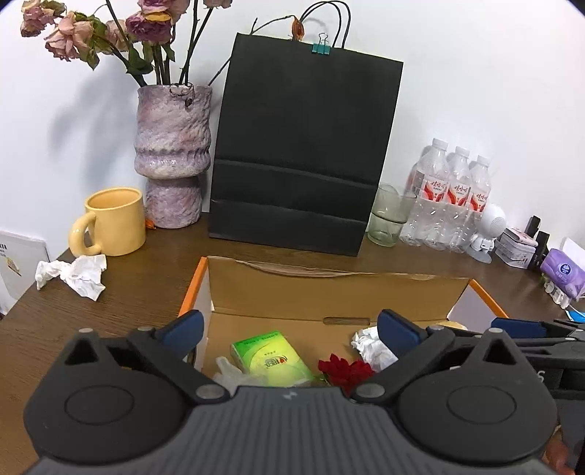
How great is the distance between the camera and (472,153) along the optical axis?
0.489m

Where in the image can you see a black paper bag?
(303,154)

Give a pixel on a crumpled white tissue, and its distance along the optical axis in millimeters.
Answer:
[371,345], 237 millimeters

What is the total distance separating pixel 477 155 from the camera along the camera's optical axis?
489mm

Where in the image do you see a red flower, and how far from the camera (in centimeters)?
(346,370), 19.1 centimeters

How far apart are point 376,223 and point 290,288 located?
29.8 cm

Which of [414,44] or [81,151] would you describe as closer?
[414,44]

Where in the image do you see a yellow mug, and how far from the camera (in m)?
(111, 221), 0.325 m

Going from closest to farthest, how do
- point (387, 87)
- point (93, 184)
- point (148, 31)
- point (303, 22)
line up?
1. point (148, 31)
2. point (387, 87)
3. point (303, 22)
4. point (93, 184)

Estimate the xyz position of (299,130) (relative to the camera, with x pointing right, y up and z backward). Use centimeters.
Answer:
(1.4, 16.5, -37.9)

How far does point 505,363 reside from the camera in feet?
0.203

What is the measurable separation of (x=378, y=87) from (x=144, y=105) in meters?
0.358

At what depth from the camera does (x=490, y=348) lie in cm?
6.9

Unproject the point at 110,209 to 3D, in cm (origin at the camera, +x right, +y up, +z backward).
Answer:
(-24.9, 4.7, -31.8)

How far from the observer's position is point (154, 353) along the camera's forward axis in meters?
0.072

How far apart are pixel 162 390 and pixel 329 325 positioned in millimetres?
264

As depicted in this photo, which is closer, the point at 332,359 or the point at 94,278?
the point at 332,359

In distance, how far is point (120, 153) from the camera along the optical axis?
496 millimetres

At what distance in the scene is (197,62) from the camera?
41.2cm

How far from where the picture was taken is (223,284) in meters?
0.276

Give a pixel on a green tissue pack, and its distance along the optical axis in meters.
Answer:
(272, 359), 0.214 meters

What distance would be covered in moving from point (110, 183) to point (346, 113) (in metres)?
0.527
